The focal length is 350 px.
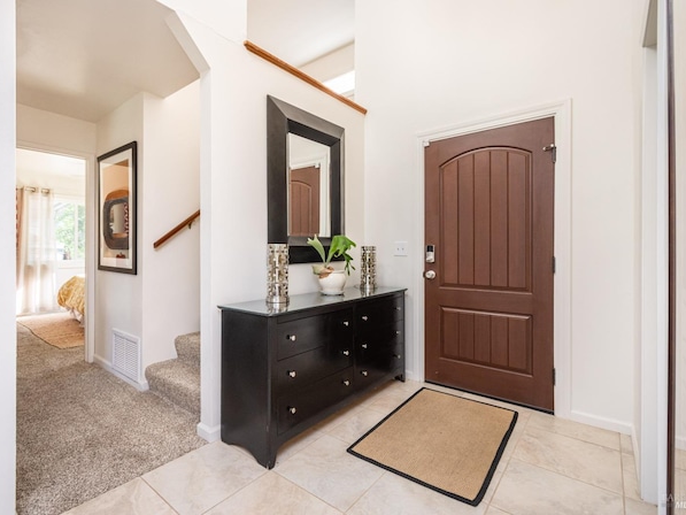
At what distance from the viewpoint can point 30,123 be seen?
299 centimetres

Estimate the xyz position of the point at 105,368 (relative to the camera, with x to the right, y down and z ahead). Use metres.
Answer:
(-2.24, 1.04, 3.22)

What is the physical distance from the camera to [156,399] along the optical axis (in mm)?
2582

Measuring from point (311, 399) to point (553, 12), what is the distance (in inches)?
117

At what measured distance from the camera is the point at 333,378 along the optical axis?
2.18 metres

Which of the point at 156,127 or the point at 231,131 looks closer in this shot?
the point at 231,131

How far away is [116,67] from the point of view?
242cm

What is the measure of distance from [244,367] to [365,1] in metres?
3.43

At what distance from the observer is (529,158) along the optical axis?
2458 mm

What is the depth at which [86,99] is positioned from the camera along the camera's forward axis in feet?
9.45

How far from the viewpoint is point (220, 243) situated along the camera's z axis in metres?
2.05

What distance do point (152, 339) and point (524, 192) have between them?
121 inches

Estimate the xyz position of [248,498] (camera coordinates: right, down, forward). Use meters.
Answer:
(-0.42, 1.07, 1.54)

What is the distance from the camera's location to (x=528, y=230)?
2.47 metres

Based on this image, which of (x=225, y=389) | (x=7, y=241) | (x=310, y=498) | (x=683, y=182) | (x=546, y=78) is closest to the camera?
(x=683, y=182)

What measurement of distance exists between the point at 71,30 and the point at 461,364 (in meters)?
3.42

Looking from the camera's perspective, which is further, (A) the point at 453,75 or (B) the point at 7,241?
(A) the point at 453,75

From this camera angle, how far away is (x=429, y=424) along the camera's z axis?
2210mm

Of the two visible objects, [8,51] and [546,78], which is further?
[546,78]

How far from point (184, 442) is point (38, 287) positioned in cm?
623

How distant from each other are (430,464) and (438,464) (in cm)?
4

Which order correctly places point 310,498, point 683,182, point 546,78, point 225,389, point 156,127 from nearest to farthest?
point 683,182 < point 310,498 < point 225,389 < point 546,78 < point 156,127

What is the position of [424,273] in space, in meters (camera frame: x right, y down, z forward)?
(0.68, 0.13, 2.92)
